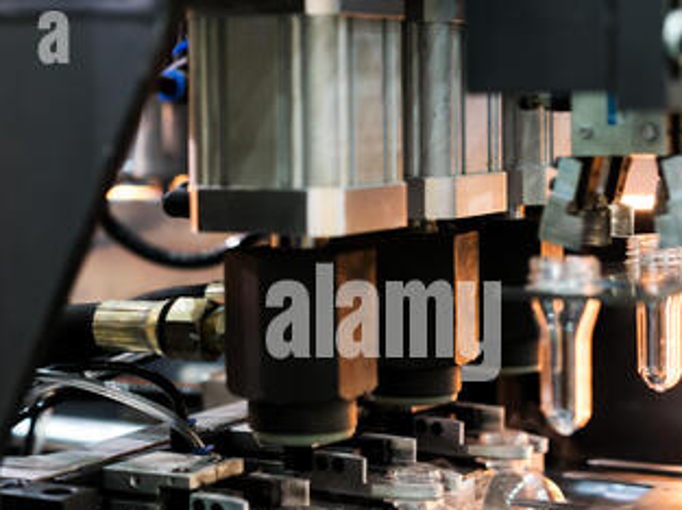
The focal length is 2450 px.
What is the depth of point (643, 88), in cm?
105.4
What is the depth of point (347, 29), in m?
1.133
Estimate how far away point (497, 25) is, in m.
1.084
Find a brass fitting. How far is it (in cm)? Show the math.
Pixel: (162, 328)
Edge pixels: (94, 323), (223, 330)
Span in the image = √((223 − 94)² + (330 − 323)²) = 129 px
Actual span ≈ 6.7 cm
Depth = focal length × actual span / span in the image = 2450 × 6.7 / 129 = 127.2 cm
